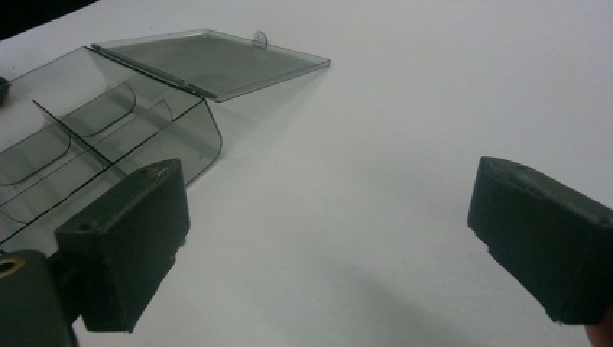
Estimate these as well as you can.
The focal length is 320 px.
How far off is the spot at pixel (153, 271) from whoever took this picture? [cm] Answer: The spot at pixel (153, 271) sits about 7.3 cm away.
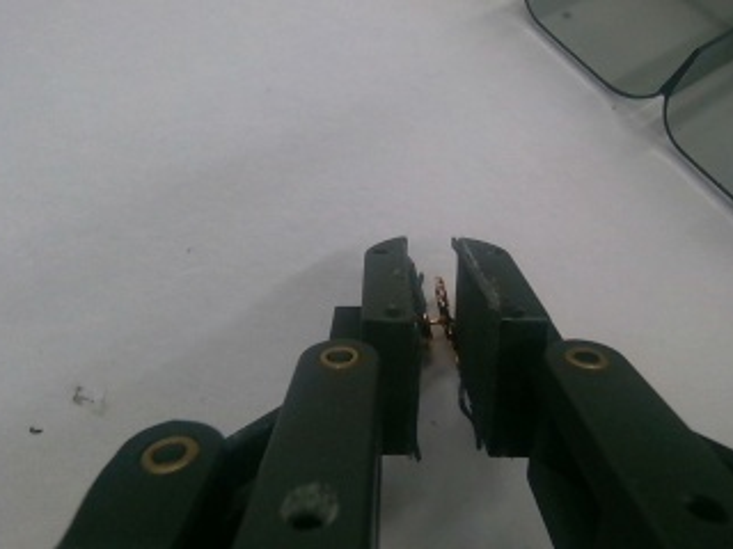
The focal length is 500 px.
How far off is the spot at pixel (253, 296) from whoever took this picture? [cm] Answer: The spot at pixel (253, 296) sits about 11.3 cm away.
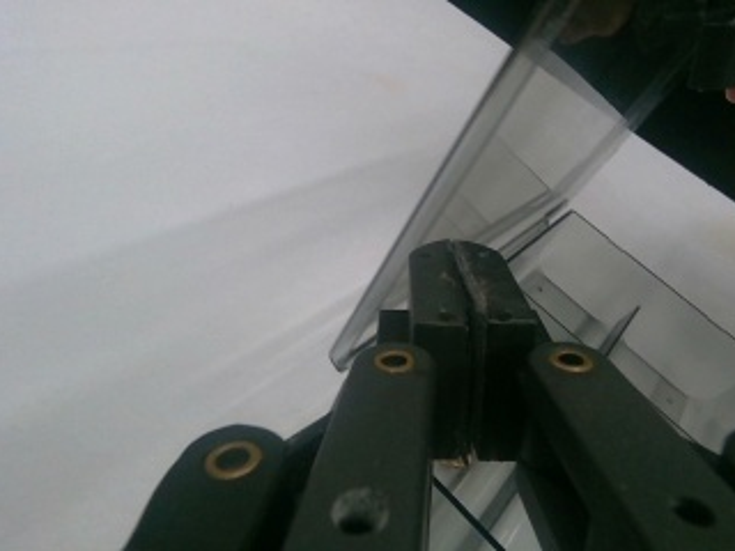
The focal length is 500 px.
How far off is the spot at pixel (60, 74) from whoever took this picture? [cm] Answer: The spot at pixel (60, 74) sits about 27.7 cm away.
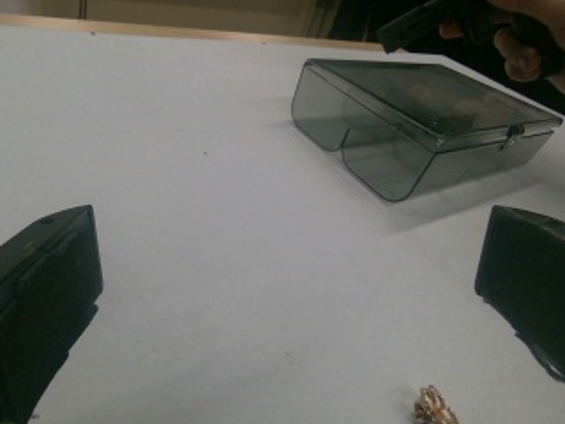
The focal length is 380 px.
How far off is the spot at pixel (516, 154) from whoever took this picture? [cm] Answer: The spot at pixel (516, 154) sits about 32.6 cm away.
